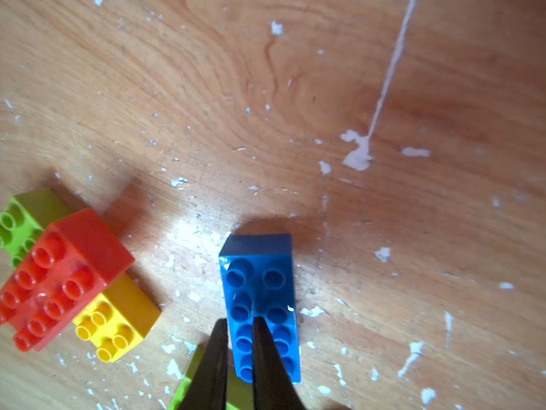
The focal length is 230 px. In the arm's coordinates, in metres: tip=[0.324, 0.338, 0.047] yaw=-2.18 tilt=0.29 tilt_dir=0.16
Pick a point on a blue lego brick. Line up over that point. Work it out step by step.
Blue lego brick: at (259, 284)
Going straight down, the gripper lands at: (246, 316)
Gap right in the picture ≈ 0.005 m
Gap up in the picture ≈ 0.016 m
Picture right, in the arm's axes = (cos(yaw), sin(yaw)) = (cos(-2.18), sin(-2.18)) = (-0.572, -0.820)
Picture up, in the arm's axes = (-sin(yaw), cos(yaw)) = (0.820, -0.572)
Move = gap right × picture right + gap up × picture up = 0.005 × (-0.572, -0.820) + 0.016 × (0.820, -0.572) = (0.010, -0.013) m
New position = tip + move = (0.324, 0.338) + (0.010, -0.013) = (0.334, 0.325) m
Length of the move = √(0.010² + (-0.013)²) = 0.016 m
Lined up to begin with (within 0.02 m)? 0.016 < 0.02, so yes
